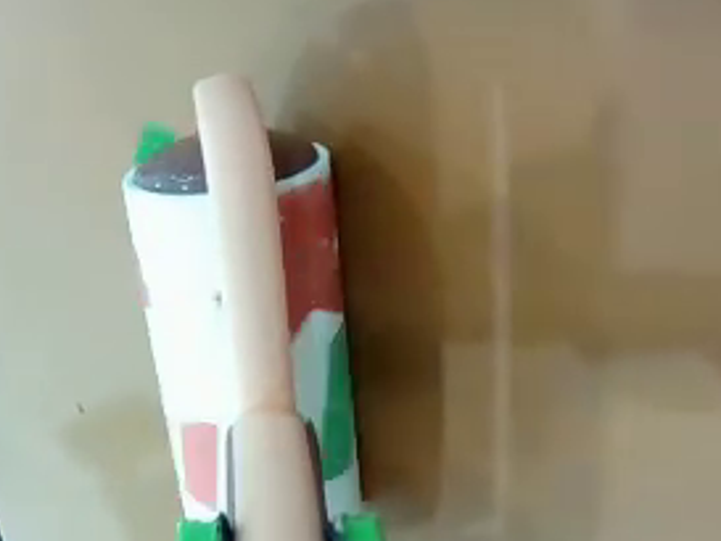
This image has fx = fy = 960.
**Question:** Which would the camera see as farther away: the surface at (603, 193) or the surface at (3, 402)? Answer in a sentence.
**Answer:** Out of the surface at (603, 193) and the surface at (3, 402), the one further from the camera is the surface at (3, 402).

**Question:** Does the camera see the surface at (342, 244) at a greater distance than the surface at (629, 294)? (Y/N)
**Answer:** Y

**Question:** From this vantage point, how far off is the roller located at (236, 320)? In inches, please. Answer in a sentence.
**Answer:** The camera sees the roller located at (236, 320) at a depth of 6.6 inches.

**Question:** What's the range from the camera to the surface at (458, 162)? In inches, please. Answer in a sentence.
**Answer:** The surface at (458, 162) sits 7.4 inches from the camera.

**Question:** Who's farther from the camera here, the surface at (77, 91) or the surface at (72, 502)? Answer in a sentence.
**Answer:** Of the surface at (77, 91) and the surface at (72, 502), the one sitting further away is the surface at (72, 502).

